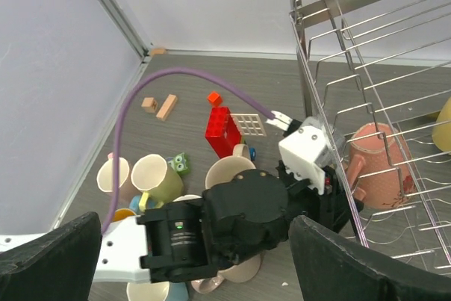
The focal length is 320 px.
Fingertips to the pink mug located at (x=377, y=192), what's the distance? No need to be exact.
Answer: approximately 36 cm
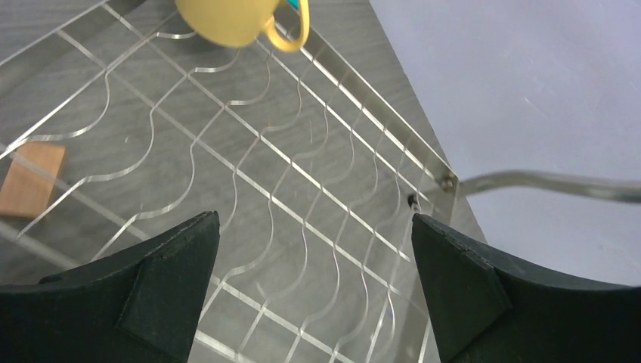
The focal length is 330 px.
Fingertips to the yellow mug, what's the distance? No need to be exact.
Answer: approximately 21 cm
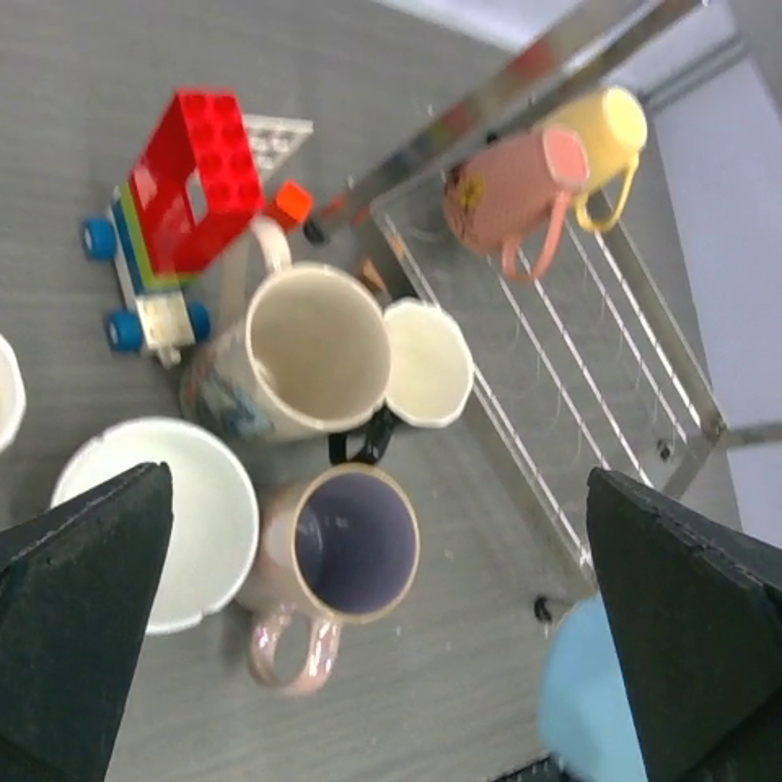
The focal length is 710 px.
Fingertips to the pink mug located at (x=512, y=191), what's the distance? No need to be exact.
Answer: approximately 44 cm
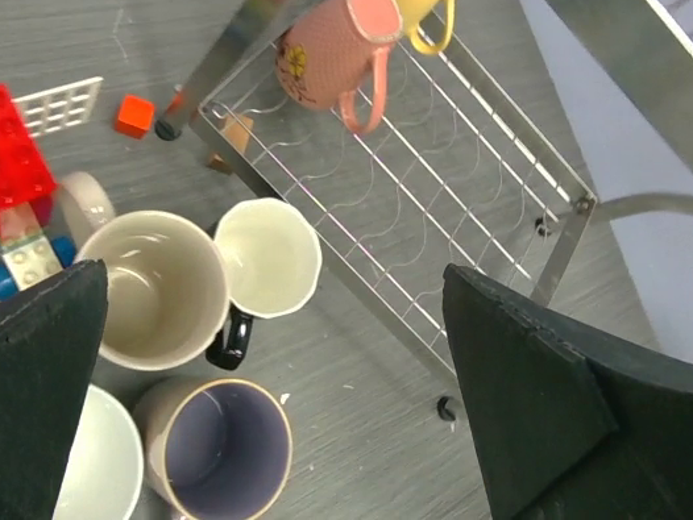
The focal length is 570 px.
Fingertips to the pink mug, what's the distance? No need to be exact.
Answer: approximately 34 cm
